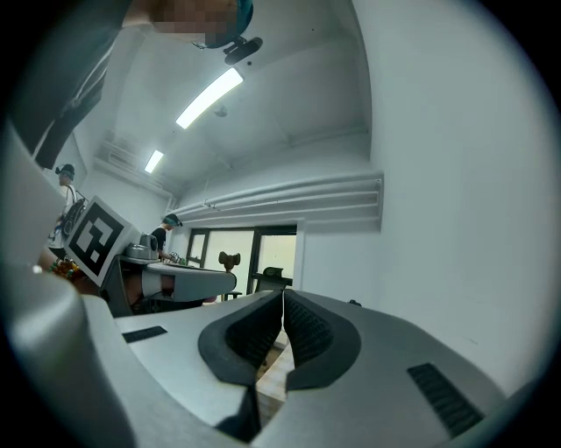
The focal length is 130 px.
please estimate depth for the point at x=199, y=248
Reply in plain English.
It's 3.39 metres away.

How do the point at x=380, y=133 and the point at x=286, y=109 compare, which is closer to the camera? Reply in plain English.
The point at x=380, y=133 is nearer.

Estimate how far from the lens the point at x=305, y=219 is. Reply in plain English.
Approximately 1.87 metres.

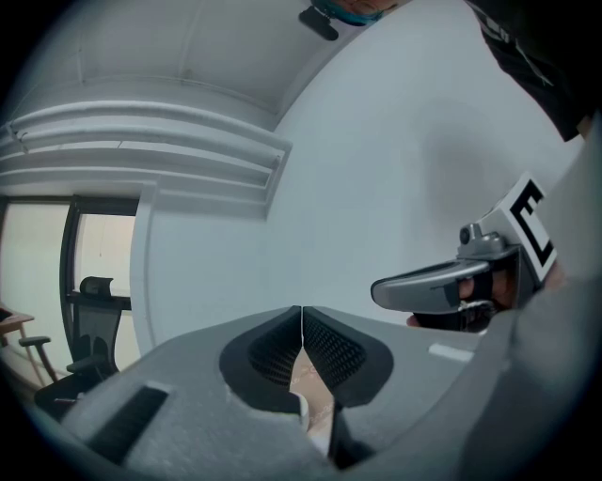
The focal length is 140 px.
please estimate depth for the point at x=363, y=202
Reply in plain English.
It's 0.53 metres away.

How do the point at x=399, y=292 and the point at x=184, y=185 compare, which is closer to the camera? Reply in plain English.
The point at x=399, y=292 is nearer.

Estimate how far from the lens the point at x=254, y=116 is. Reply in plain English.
Approximately 1.39 metres.

